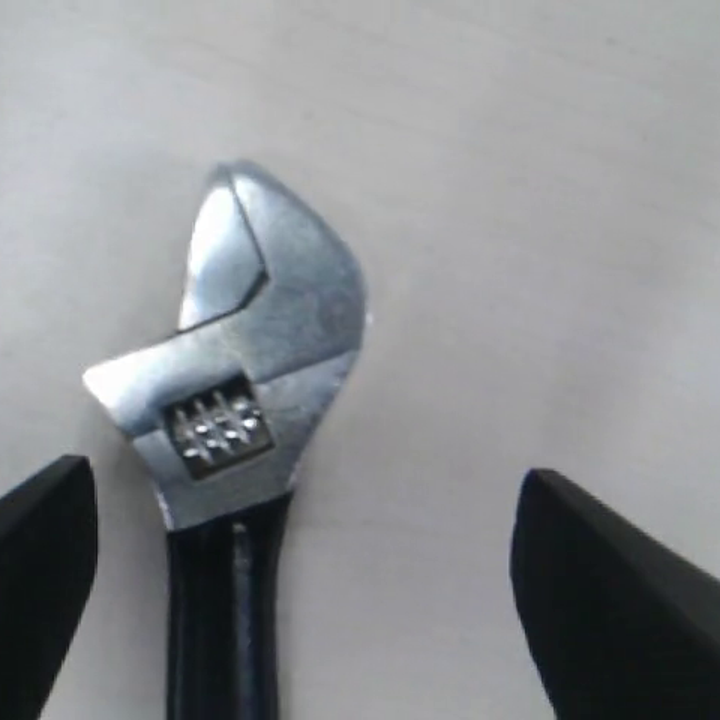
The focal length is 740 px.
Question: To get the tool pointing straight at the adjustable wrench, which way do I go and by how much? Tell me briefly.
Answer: You'd go 1.3 centimeters left and 1.6 centimeters up.

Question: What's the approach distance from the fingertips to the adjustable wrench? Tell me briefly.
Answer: Approx. 1.6 centimeters.

